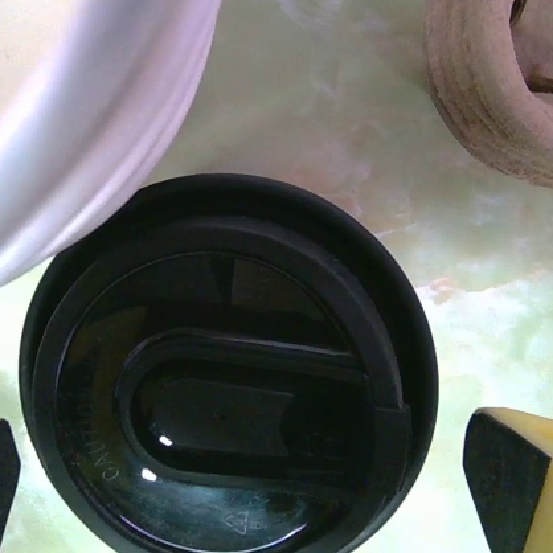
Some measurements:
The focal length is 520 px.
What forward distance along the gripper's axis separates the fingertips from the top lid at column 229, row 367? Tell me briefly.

2.1 cm from the fingertips.

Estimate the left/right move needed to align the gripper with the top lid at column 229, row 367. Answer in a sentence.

My estimate is 0.2 cm to the left.

